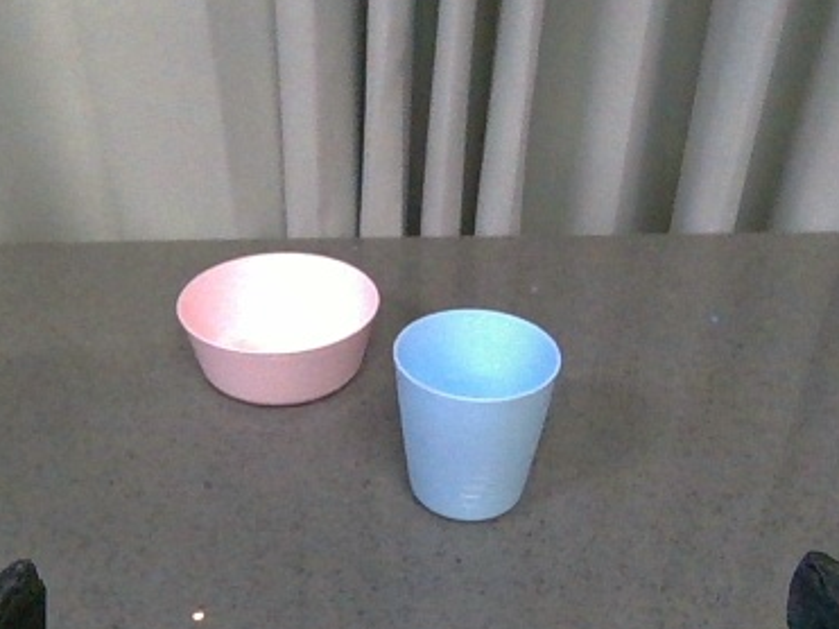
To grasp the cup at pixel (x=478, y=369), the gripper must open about 6.5 cm.
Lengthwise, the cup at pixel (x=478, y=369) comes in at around 10.3 cm.
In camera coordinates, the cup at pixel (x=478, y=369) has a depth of 45.6 cm.
